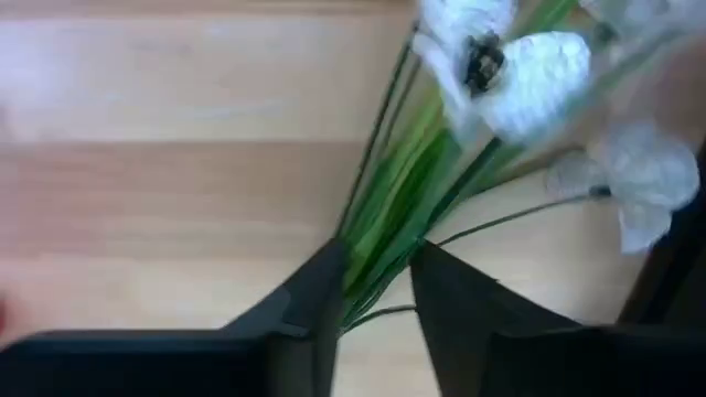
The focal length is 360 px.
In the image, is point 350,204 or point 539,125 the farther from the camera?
point 350,204

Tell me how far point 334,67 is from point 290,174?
0.04 meters

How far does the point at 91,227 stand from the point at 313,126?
3.40 inches

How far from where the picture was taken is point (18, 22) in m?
0.09

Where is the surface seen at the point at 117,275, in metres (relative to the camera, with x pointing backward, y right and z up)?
(-0.132, -0.087, -0.029)

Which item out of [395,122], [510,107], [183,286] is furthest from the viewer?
[183,286]

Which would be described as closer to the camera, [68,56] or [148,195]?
[68,56]

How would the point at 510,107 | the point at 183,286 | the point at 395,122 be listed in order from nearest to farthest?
the point at 510,107 < the point at 395,122 < the point at 183,286

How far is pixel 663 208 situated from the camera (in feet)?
0.31

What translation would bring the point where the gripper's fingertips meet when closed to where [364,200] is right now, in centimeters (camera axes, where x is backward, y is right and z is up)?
(0.0, -0.7, 1.7)

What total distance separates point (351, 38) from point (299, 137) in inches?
1.21

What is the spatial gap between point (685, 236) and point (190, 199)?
0.517 ft

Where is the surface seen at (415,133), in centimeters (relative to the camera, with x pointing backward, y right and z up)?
(-9.6, 1.7, 1.7)

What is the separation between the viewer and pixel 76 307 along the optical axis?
0.460 ft

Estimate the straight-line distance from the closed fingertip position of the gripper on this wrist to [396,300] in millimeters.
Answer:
33

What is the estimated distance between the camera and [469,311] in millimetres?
68

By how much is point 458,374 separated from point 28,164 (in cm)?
13.6

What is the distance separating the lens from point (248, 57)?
9.5 cm

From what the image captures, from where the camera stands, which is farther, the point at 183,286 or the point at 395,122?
the point at 183,286

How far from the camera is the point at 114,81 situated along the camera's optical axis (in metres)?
0.10

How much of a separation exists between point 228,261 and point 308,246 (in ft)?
0.10

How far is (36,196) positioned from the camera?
11.6cm

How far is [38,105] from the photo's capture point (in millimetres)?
102

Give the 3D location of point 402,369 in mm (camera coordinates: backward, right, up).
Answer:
(-155, 22, -76)

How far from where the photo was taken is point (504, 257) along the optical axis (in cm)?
12.5

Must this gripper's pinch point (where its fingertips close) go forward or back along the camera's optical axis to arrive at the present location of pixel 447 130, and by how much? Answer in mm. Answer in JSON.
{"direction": "back", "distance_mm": 19}

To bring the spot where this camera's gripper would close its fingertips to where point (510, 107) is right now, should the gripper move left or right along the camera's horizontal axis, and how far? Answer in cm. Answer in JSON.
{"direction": "right", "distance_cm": 2.6}
